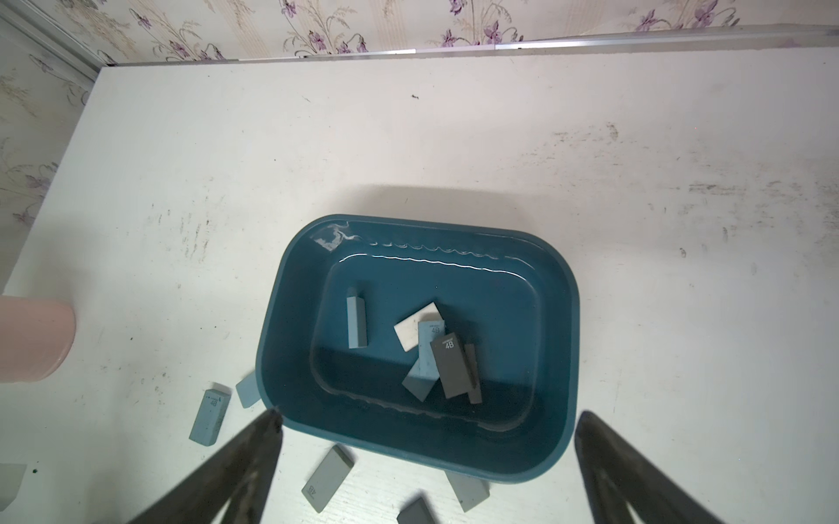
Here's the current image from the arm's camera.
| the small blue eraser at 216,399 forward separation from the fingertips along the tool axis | 0.145 m. |
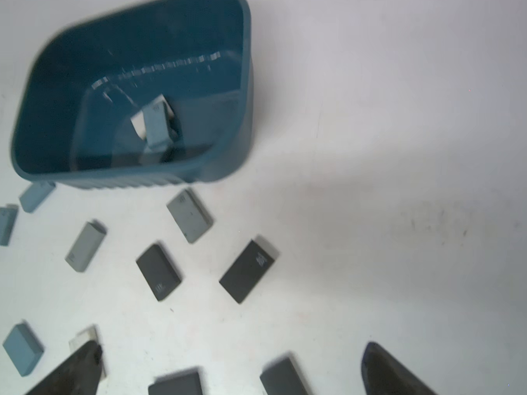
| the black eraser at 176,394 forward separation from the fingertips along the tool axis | 0.065 m. |
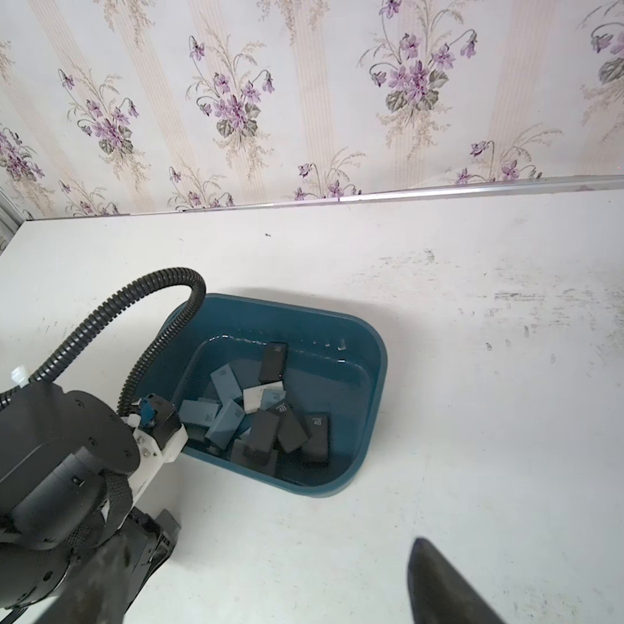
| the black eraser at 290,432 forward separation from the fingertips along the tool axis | 0.234 m. |
